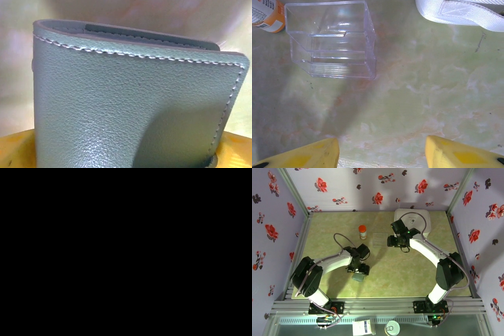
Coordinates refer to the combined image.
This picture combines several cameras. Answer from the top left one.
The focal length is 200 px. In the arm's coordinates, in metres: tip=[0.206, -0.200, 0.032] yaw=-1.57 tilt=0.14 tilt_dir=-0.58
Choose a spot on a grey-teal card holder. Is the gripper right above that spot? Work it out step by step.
Grey-teal card holder: at (131, 111)
Where the gripper would land: (124, 127)
Gap right in the picture ≈ 0.001 m
Gap up in the picture ≈ 0.028 m
Picture right, in the arm's axes = (cos(yaw), sin(yaw)) = (cos(-1.57), sin(-1.57)) = (0.001, -1.000)
Picture up, in the arm's axes = (-sin(yaw), cos(yaw)) = (1.000, 0.001)
Move = gap right × picture right + gap up × picture up = 0.001 × (0.001, -1.000) + 0.028 × (1.000, 0.001) = (0.028, -0.001) m
New position = tip + move = (0.206, -0.200) + (0.028, -0.001) = (0.234, -0.201) m
Distance to move = √(0.028² + (-0.001)²) = 0.028 m
Lined up (within 0.02 m)? 0.028 ≥ 0.02, so no
